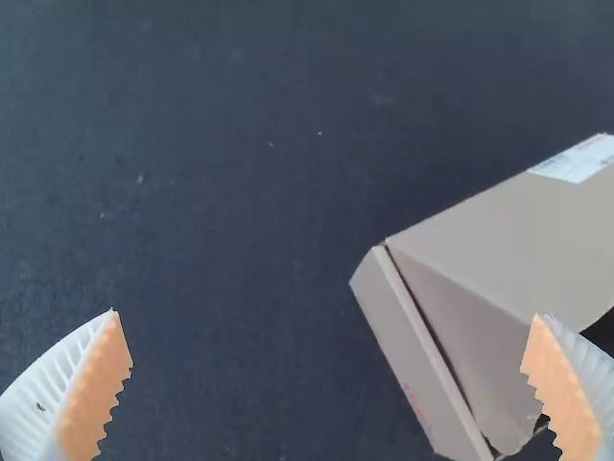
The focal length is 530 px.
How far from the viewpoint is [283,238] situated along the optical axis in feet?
1.123

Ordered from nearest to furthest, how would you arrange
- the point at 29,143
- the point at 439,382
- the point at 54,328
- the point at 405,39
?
the point at 439,382 → the point at 54,328 → the point at 29,143 → the point at 405,39

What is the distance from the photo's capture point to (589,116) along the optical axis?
404 millimetres

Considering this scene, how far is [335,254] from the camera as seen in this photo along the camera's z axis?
0.344 m

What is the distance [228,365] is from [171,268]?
72 millimetres

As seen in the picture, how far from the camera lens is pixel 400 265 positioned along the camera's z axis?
0.839 feet

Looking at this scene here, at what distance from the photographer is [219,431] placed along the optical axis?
0.997 ft

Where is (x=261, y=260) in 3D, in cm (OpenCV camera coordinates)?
(-4.4, 1.3, 33.7)

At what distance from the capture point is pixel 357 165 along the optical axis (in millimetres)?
363

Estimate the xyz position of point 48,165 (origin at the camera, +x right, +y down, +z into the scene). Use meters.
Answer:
(-0.209, -0.055, 0.336)

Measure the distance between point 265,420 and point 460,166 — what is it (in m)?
0.221

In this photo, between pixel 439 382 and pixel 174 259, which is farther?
pixel 174 259

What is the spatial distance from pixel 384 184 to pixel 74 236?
0.717 ft

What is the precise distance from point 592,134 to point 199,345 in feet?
1.171

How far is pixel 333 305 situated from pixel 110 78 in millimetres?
241

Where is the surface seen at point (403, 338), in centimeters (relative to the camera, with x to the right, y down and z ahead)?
(3.8, 5.2, 27.7)

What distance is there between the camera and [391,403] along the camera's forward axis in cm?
32.1

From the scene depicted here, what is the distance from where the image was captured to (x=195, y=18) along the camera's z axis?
0.383 meters

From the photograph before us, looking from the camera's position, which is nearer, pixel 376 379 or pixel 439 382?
pixel 439 382

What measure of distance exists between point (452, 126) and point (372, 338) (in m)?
0.168

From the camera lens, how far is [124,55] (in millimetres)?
367

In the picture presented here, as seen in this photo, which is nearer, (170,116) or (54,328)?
(54,328)

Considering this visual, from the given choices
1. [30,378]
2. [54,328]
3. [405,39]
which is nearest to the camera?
[30,378]
